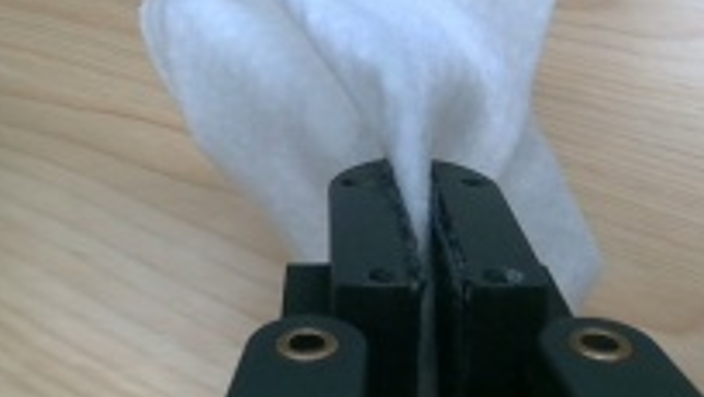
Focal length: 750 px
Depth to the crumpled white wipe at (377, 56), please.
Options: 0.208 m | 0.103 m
0.103 m
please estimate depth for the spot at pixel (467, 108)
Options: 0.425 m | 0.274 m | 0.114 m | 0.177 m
0.114 m
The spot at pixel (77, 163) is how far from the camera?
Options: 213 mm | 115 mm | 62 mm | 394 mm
213 mm
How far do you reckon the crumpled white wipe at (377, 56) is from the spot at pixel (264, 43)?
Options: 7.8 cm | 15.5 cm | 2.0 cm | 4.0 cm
2.0 cm
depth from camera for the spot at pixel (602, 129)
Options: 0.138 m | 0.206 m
0.206 m
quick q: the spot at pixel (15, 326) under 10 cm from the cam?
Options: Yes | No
No
